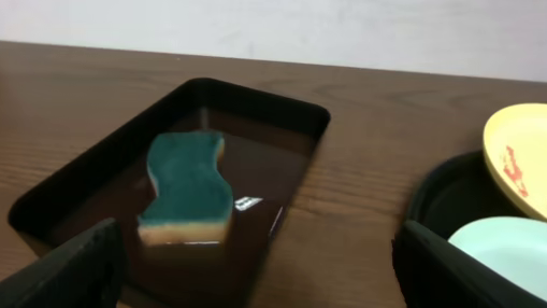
Input: Would the green sponge be in the half of this photo touching the neighbouring image if the neighbour went on the right?
Output: no
Input: Which side edge, left or right, could the green sponge reach with the shorter sideways trip?
Output: left
